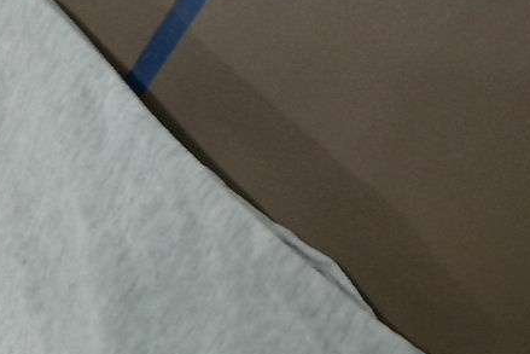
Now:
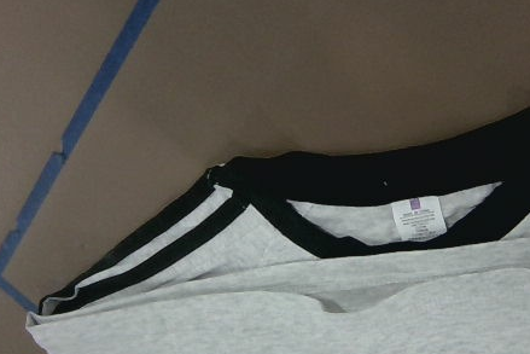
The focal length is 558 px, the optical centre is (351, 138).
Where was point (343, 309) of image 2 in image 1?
out of view
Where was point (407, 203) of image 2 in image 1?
out of view
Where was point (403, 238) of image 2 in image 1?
out of view
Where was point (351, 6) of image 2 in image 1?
[397, 128]
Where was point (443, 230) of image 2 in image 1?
out of view
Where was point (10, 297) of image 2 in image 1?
out of view
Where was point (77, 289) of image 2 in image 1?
out of view
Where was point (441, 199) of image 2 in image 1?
out of view
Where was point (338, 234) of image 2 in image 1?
out of view
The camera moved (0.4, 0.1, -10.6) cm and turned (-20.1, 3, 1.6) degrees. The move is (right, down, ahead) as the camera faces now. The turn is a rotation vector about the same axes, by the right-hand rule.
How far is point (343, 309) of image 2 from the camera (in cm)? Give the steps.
Match in image 1: out of view, so can't triangulate
Estimated depth ~ 32.4 cm
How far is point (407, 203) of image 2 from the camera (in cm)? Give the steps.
Match in image 1: out of view, so can't triangulate
Estimated depth ~ 29.2 cm
